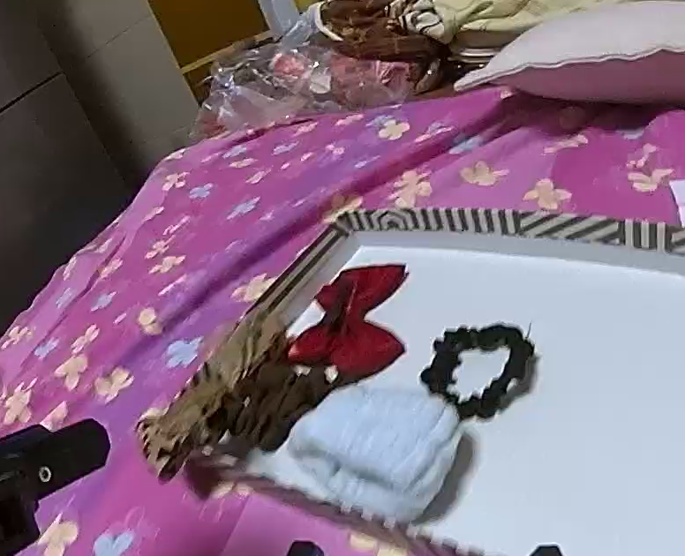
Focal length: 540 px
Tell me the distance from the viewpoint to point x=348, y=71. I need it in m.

0.922 meters

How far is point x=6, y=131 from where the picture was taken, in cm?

117.5 centimeters

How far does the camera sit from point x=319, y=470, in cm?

25.0 centimeters

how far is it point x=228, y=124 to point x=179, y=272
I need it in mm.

464 millimeters

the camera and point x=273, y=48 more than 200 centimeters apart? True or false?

False

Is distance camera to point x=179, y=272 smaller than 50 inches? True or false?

True

